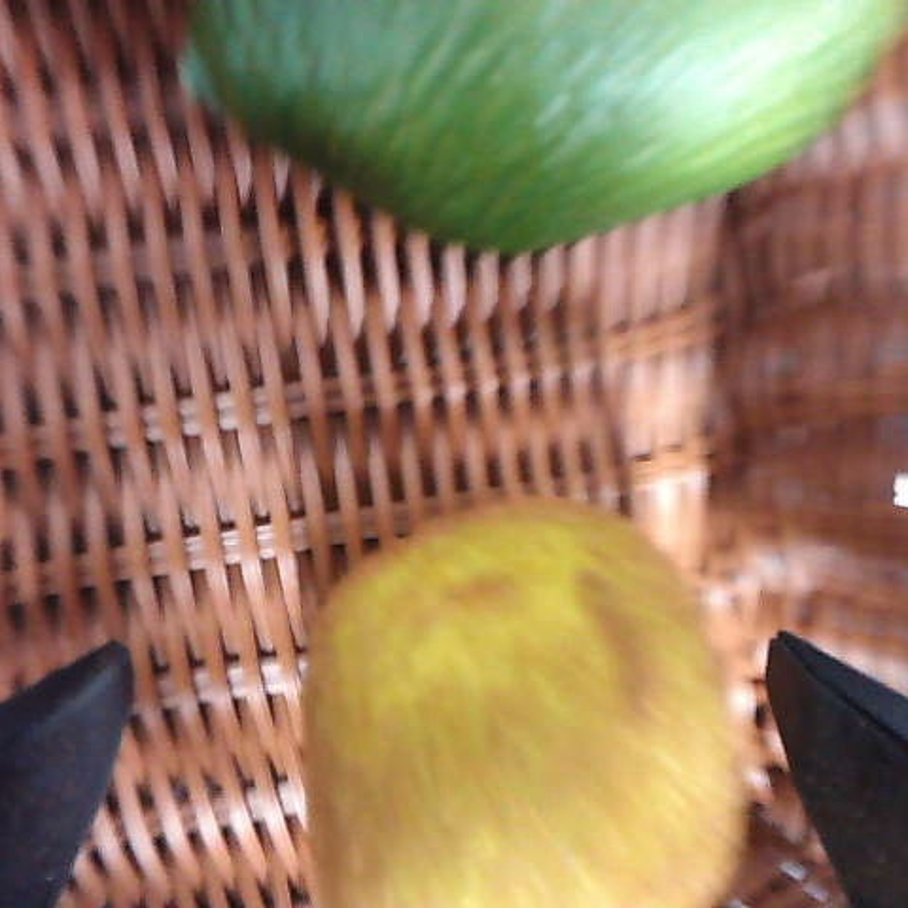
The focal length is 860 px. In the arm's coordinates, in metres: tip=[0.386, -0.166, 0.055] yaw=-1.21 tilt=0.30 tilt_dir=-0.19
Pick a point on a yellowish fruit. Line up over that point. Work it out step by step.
Yellowish fruit: at (526, 731)
Where the gripper would land: (459, 661)
Offset right in the picture ≈ 0.002 m
Offset up in the picture ≈ 0.002 m
Picture right, in the arm's axes = (cos(yaw), sin(yaw)) = (cos(-1.21), sin(-1.21)) = (0.353, -0.936)
Picture up, in the arm's axes = (-sin(yaw), cos(yaw)) = (0.936, 0.353)
Move = offset right * picture right + offset up * picture up = 0.002 * (0.353, -0.936) + 0.002 * (0.936, 0.353) = (0.003, -0.001) m
New position = tip + move = (0.386, -0.166) + (0.003, -0.001) = (0.389, -0.167) m
Distance to move = sqrt(0.003^2 + (-0.001)^2) = 0.003 m
Lined up before the move (within 0.02 m)? 0.003 < 0.02, so yes
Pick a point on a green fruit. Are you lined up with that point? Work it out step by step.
Green fruit: at (541, 104)
Where the gripper would land: (459, 661)
Offset right in the picture ≈ 0.005 m
Offset up in the picture ≈ 0.069 m
Picture right, in the arm's axes = (cos(yaw), sin(yaw)) = (cos(-1.21), sin(-1.21)) = (0.353, -0.936)
Picture up, in the arm's axes = (-sin(yaw), cos(yaw)) = (0.936, 0.353)
Move = offset right * picture right + offset up * picture up = 0.005 * (0.353, -0.936) + 0.069 * (0.936, 0.353) = (0.066, 0.020) m
New position = tip + move = (0.386, -0.166) + (0.066, 0.020) = (0.452, -0.146) m
Distance to move = sqrt(0.066^2 + 0.020^2) = 0.069 m
Lined up (within 0.02 m)? 0.069 >= 0.02, so no
